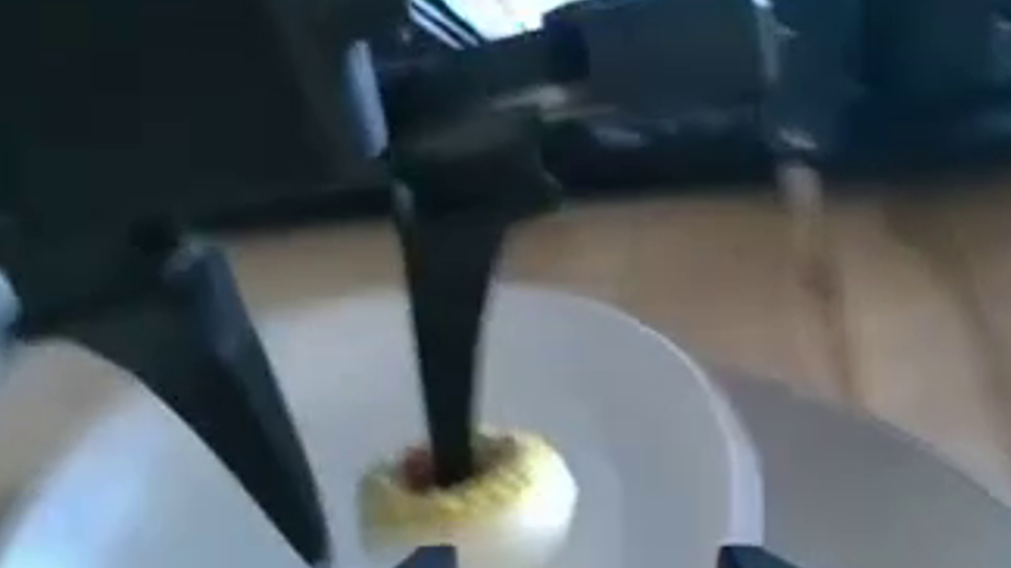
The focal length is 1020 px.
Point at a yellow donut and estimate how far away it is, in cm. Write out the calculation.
Position in the image: (507, 491)
Endpoints: (360, 502), (575, 502)
Size in pixels = 575 - 360 = 215 px
Real size ≈ 4.7 cm
Distance from the camera = focal length · real size / size in pixels = 1020 · 4.7 / 215 = 22.3 cm
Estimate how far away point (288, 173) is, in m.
0.138
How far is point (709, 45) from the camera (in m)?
0.171
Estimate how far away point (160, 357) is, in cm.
19.6
